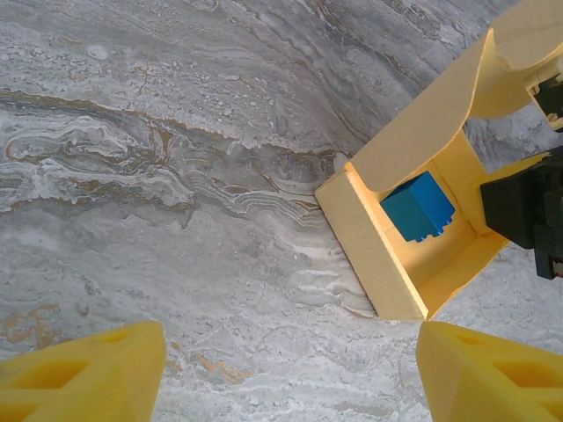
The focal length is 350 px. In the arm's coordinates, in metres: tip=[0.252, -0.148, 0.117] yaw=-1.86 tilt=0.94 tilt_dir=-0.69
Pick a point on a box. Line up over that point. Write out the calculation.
Box: pixel (387, 263)
Spot straight below the gripper: (194, 347)
Error right in the image ≈ 0.106 m
Error up in the image ≈ 0.049 m
Image right, in the arm's axes = (cos(yaw), sin(yaw)) = (cos(-1.86), sin(-1.86)) = (-0.285, -0.958)
Image up, in the arm's axes = (-sin(yaw), cos(yaw)) = (0.958, -0.285)
Move = error right · image right + error up · image up = 0.106 · (-0.285, -0.958) + 0.049 · (0.958, -0.285) = (0.017, -0.116) m
Goal = tip + move = (0.252, -0.148) + (0.017, -0.116) = (0.269, -0.264) m
Length of the move = √(0.017² + (-0.116)²) = 0.117 m
Already lined up (within 0.02 m)? 0.117 ≥ 0.02, so no
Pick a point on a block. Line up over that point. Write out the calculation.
Block: pixel (420, 206)
Spot straight below the gripper: (194, 347)
Error right in the image ≈ 0.140 m
Error up in the image ≈ 0.094 m
Image right, in the arm's axes = (cos(yaw), sin(yaw)) = (cos(-1.86), sin(-1.86)) = (-0.285, -0.958)
Image up, in the arm's axes = (-sin(yaw), cos(yaw)) = (0.958, -0.285)
Move = error right · image right + error up · image up = 0.140 · (-0.285, -0.958) + 0.094 · (0.958, -0.285) = (0.050, -0.161) m
Goal = tip + move = (0.252, -0.148) + (0.050, -0.161) = (0.302, -0.309) m
Length of the move = √(0.050² + (-0.161)²) = 0.169 m
Already lined up (within 0.02 m)? 0.169 ≥ 0.02, so no
